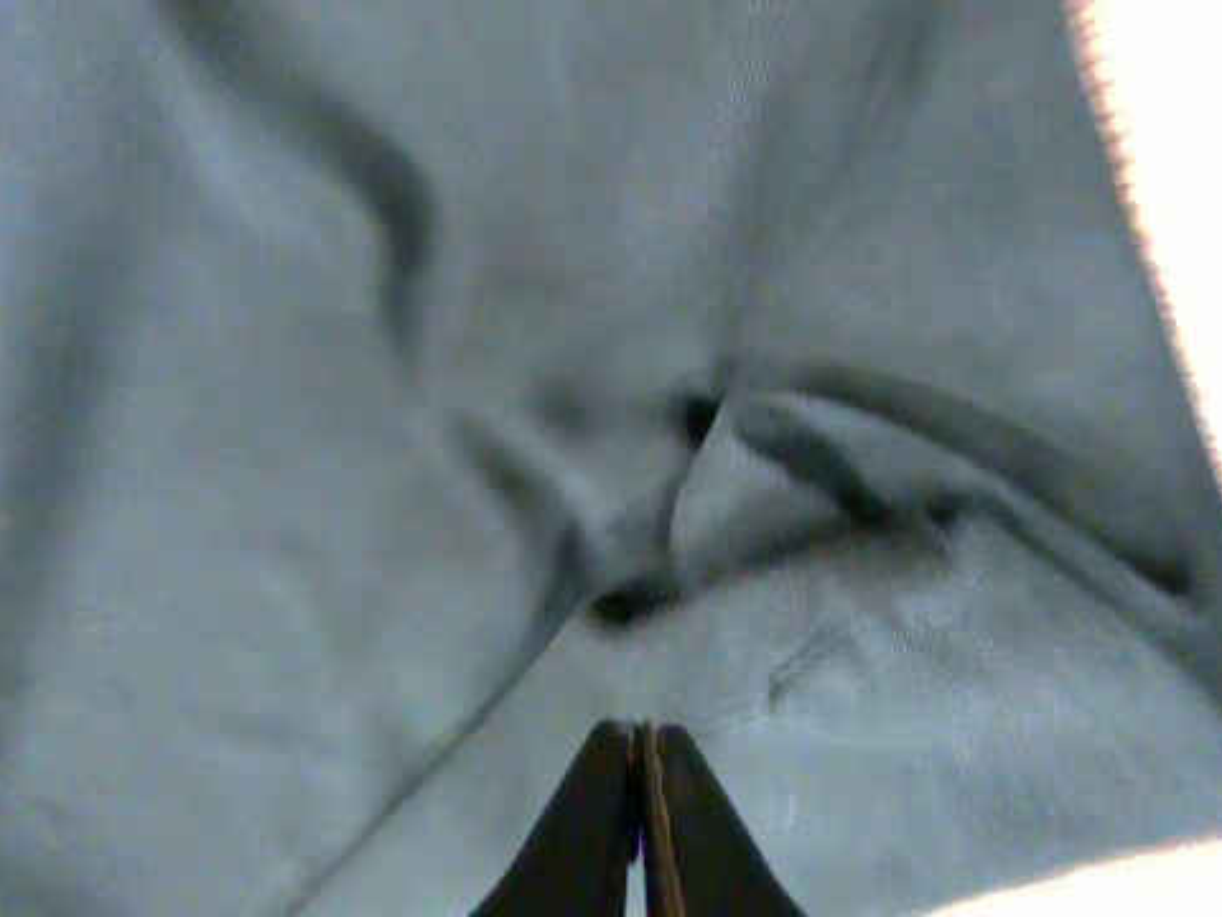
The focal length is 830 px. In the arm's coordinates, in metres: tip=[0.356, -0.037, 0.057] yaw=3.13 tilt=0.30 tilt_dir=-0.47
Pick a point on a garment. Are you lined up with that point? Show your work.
Garment: at (490, 370)
Spot straight below the gripper: (739, 533)
Offset right in the picture ≈ -0.052 m
Offset up in the picture ≈ 0.029 m
Picture right, in the arm's axes = (cos(yaw), sin(yaw)) = (cos(3.13), sin(3.13)) = (-1.000, 0.012)
Picture up, in the arm's axes = (-sin(yaw), cos(yaw)) = (-0.012, -1.000)
Move = offset right × picture right + offset up × picture up = -0.052 × (-1.000, 0.012) + 0.029 × (-0.012, -1.000) = (0.052, -0.030) m
Target = tip + move = (0.356, -0.037) + (0.052, -0.030) = (0.408, -0.067) m
Distance to move = √(0.052² + (-0.030)²) = 0.060 m
Lined up (within 0.02 m)? 0.060 ≥ 0.02, so no
